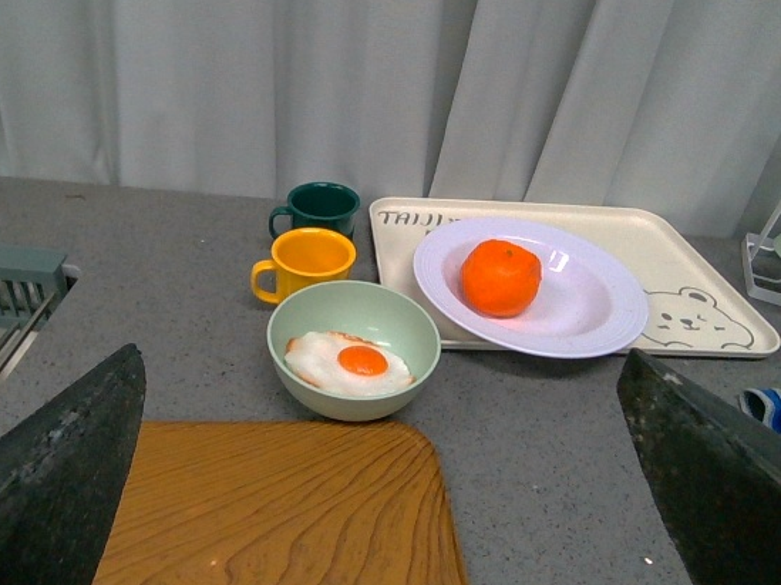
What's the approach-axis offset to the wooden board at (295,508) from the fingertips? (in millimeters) 156 mm
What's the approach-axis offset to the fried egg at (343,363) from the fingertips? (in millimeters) 274 mm
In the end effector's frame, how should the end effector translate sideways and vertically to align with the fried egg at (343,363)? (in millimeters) 5 mm right, 230 mm down
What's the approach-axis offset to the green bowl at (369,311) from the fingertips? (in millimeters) 329 mm
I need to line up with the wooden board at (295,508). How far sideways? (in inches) 1.1 in left
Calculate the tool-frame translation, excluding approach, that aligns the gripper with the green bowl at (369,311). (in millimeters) 29 mm right, 218 mm down
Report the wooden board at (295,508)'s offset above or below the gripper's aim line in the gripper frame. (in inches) 9.9 in down
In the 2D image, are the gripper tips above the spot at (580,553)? yes
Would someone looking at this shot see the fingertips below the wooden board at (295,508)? no
